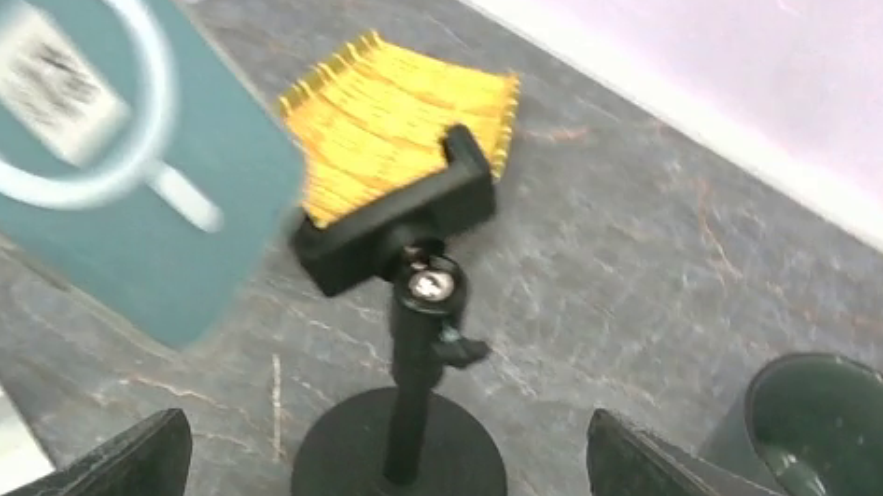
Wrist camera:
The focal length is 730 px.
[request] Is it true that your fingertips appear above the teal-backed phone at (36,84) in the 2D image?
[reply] No.
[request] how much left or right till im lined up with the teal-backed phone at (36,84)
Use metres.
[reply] Probably 0.076 m to the left.
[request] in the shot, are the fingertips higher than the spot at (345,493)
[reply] Yes.
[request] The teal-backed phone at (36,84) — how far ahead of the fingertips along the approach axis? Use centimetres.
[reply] 6.3 cm along the approach axis.
